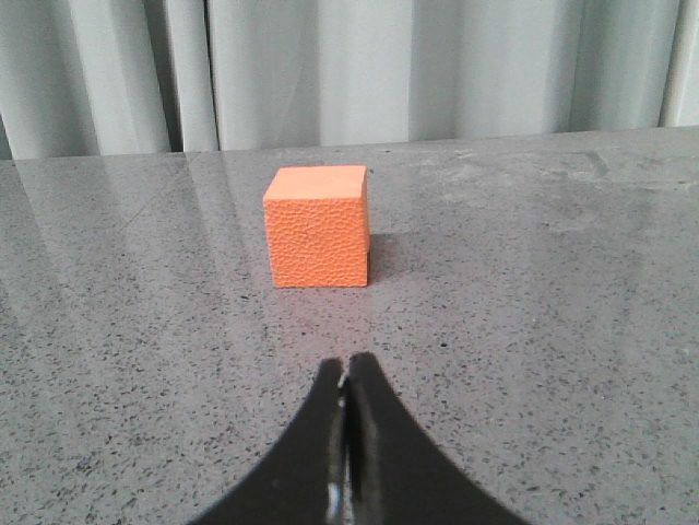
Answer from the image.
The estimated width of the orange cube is 6.2 cm.
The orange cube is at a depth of 31.9 cm.
